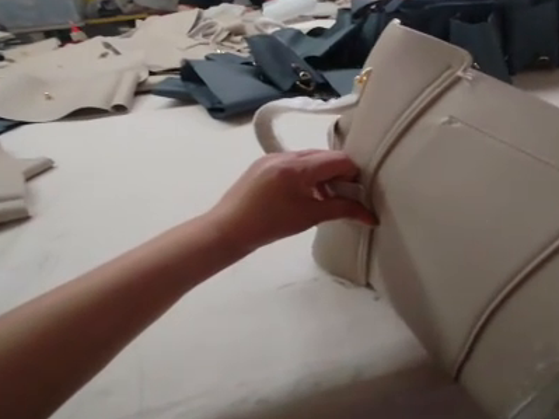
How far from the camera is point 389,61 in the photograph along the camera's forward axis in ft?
0.913

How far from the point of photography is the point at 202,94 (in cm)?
91.5

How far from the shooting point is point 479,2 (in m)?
0.751

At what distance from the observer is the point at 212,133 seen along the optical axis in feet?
2.621

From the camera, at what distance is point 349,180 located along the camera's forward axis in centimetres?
30.7

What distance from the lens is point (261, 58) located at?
861 millimetres

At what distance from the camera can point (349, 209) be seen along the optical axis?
310mm
